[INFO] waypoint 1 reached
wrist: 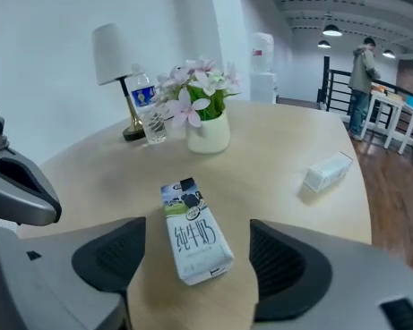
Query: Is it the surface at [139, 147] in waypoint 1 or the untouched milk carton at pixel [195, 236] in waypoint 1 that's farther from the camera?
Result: surface at [139, 147] in waypoint 1
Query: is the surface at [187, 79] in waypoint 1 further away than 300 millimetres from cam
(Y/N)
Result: N
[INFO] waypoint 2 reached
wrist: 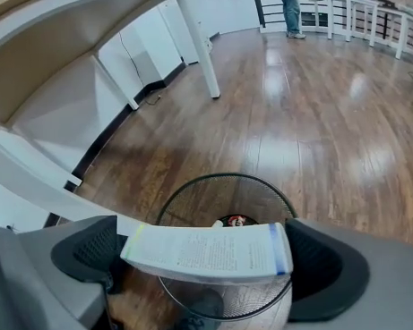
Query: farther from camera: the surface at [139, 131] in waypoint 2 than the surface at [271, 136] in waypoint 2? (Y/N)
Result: Y
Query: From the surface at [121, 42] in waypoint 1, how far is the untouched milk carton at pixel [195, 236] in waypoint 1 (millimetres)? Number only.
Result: 493
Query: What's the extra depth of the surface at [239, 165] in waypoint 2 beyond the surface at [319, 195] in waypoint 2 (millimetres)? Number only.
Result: 167
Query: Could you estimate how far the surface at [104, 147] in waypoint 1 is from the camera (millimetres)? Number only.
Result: 415
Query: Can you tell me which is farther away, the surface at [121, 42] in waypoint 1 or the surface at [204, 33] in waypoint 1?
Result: surface at [204, 33] in waypoint 1
